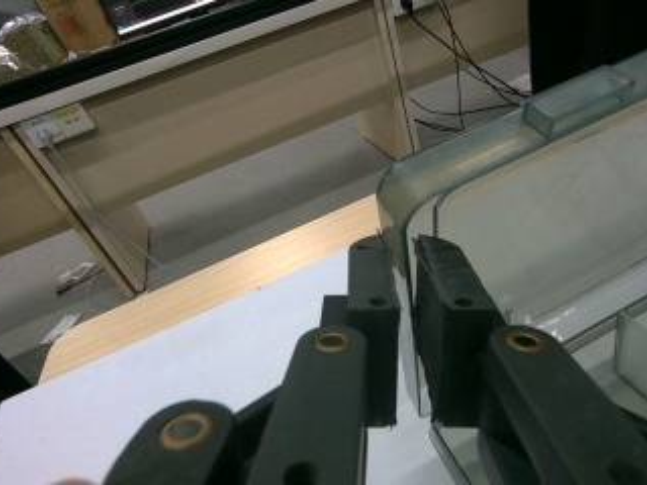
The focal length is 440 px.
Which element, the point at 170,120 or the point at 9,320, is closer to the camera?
the point at 170,120

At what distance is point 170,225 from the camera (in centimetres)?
217.0

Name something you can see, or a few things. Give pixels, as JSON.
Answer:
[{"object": "clear lid", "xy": [583, 190]}]

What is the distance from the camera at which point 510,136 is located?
91 millimetres

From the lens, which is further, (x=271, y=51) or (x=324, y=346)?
(x=271, y=51)

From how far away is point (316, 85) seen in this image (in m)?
1.594

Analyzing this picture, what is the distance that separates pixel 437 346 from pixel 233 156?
164.3 centimetres

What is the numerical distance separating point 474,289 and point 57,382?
353 millimetres

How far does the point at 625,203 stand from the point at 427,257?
132 millimetres

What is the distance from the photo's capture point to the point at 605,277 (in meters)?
0.195

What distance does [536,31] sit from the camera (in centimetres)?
127.2

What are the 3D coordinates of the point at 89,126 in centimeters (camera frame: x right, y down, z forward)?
(-71.0, -35.7, 141.1)

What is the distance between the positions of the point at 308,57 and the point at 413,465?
4.998 feet

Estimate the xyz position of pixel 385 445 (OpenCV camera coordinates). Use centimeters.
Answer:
(3.1, 10.1, 21.5)

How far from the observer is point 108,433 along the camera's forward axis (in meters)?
0.283

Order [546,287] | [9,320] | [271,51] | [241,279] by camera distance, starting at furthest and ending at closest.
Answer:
1. [9,320]
2. [271,51]
3. [241,279]
4. [546,287]

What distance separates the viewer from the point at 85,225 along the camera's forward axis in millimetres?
1575

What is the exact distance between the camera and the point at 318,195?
1966 millimetres
